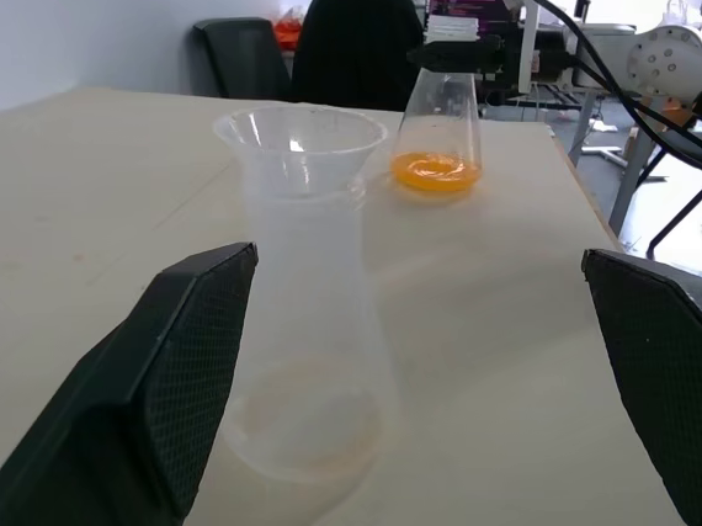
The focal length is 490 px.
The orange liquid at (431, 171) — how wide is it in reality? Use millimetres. 35 millimetres
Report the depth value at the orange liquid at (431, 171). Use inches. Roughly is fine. 18 inches
